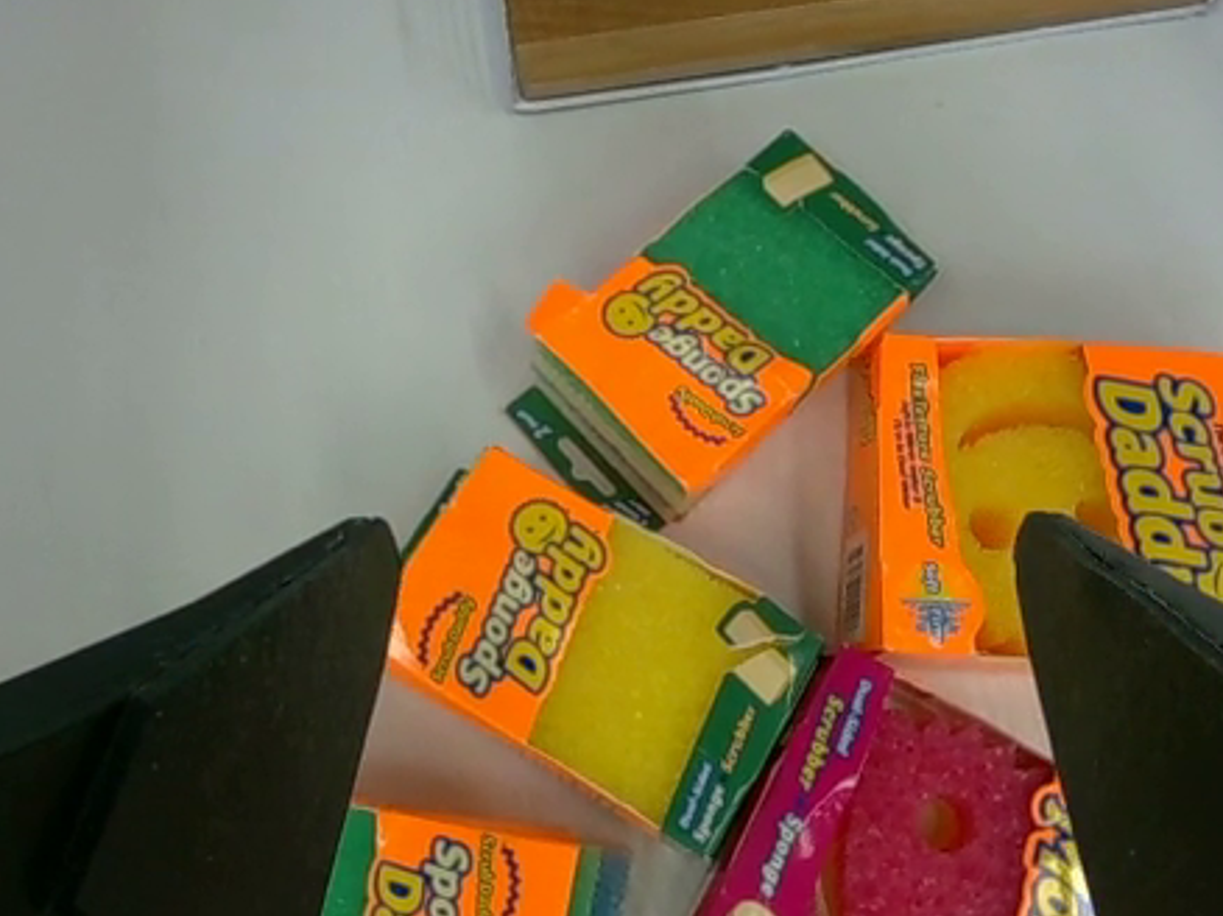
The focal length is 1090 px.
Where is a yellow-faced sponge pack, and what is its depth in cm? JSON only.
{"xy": [640, 668], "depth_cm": 31.2}
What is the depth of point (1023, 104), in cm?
44.0
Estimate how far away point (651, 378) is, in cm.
33.6
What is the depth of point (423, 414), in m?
0.379
